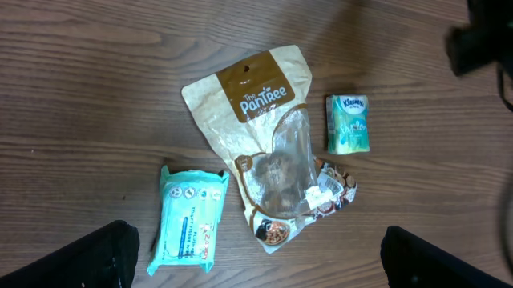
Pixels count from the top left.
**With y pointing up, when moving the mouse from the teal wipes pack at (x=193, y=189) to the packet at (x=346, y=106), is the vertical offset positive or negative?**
Positive

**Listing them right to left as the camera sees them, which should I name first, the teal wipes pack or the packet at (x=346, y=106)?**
The packet

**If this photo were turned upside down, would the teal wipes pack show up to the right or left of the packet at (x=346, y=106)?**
Right

